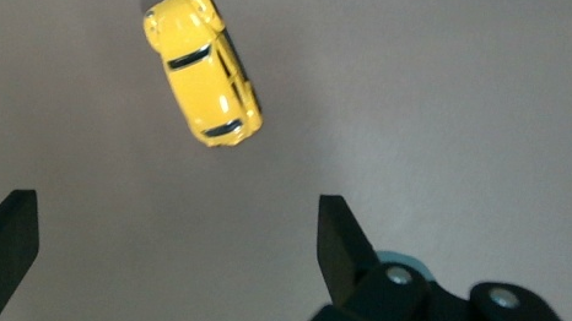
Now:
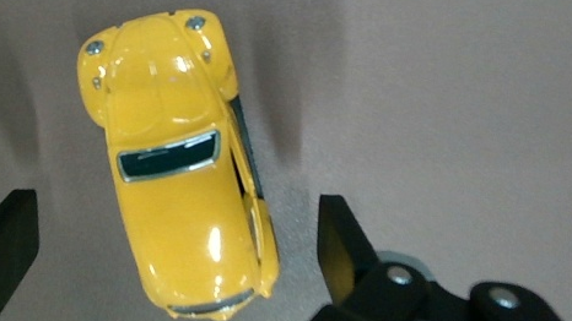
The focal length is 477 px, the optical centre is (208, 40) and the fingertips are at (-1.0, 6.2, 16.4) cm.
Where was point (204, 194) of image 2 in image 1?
[207, 76]
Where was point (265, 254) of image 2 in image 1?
[247, 107]
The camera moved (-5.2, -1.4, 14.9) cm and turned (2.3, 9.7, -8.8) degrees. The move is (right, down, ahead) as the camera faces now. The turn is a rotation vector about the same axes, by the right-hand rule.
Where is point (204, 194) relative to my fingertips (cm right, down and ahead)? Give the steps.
In image 1: (207, 76)
Lens distortion: small
Corrected for the turn = (207, 76) rotated by (-2.3, -9.7, 8.8) degrees = (118, 89)
Disparity in y = 89 - 194 = -105 px
Pixels from centre = 89 - 40 = 49 px
Depth = (focal length * move down - pixels from centre * move ahead) / disparity = (477 * (-1.4) - 49 * 14.9) / (-105) = (-667.8 - 730.1) / (-105) = -1397.9 / (-105) = 13.3 cm
Right of the camera = (x - centre x) * depth / focal length = (204 - 208) * 13.3 / 477 = -0.1 cm
Down from the camera = (y - centre y) * depth / focal length = (194 - 40) * 13.3 / 477 = 4.3 cm
From the fingertips = (right, down, depth) - fingertips = (-0.1, 4.3, 13.3) - (-1.0, 6.2, 16.4) = (0.9, -1.9, -3.1) cm
Is that point where the fingertips would close? no
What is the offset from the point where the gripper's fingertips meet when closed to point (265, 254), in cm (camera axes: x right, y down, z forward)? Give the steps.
In image 1: (247, 107)
Lens distortion: small
Corrected for the turn = (247, 107) rotated by (-2.3, -9.7, 8.8) degrees = (154, 126)
Disparity in y = 126 - 254 = -128 px
Pixels from centre = 126 - 40 = 86 px
Depth = (focal length * move down - pixels from centre * move ahead) / disparity = (477 * (-1.4) - 86 * 14.9) / (-128) = (-667.8 - 1281.4) / (-128) = -1949.2 / (-128) = 15.2 cm
Right of the camera = (x - centre x) * depth / focal length = (265 - 208) * 15.2 / 477 = 1.8 cm
Down from the camera = (y - centre y) * depth / focal length = (254 - 40) * 15.2 / 477 = 6.8 cm
From the fingertips = (right, down, depth) - fingertips = (1.8, 6.8, 15.2) - (-1.0, 6.2, 16.4) = (2.8, 0.6, -1.2) cm
Is that point where the fingertips would close? maybe
